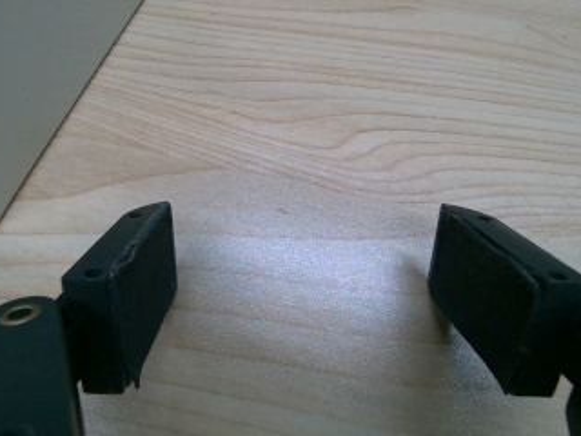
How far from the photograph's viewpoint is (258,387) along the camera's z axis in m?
0.093

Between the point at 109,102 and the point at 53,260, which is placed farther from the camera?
the point at 109,102

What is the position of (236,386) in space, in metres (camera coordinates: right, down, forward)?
(-0.013, 0.040, 0.092)

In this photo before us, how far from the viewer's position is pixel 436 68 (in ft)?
0.484

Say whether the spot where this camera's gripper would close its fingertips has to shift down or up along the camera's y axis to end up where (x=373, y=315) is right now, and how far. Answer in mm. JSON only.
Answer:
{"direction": "down", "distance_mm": 19}

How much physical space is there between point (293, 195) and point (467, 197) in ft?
0.172

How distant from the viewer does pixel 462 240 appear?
8.2 cm

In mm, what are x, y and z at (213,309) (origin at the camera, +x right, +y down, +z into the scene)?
(-20, 24, 101)

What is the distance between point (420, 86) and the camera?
0.468ft

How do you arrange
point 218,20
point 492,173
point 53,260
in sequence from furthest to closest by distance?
1. point 218,20
2. point 492,173
3. point 53,260

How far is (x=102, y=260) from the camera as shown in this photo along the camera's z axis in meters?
0.065

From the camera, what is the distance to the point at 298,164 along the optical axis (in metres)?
0.124

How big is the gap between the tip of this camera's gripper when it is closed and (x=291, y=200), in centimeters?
1.3

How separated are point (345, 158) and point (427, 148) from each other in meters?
0.027

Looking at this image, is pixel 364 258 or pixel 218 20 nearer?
pixel 364 258

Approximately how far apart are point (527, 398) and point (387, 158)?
7.3 cm

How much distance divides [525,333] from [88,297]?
0.234 ft

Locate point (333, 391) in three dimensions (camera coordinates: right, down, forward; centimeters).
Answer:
(1.0, 4.1, 9.3)

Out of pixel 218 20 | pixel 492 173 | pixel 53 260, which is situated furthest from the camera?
pixel 218 20

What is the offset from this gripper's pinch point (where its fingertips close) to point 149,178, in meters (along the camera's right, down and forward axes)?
(-0.046, -0.018, 0.006)

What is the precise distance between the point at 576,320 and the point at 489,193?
64 mm

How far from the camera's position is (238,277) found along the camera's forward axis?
0.105m

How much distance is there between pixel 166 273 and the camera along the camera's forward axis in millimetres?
84

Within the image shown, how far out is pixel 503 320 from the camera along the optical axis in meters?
0.071

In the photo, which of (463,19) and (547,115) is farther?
(463,19)

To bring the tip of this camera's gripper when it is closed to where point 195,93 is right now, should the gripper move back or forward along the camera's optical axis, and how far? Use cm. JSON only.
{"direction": "forward", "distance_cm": 2.3}

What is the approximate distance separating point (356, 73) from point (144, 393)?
0.122 metres
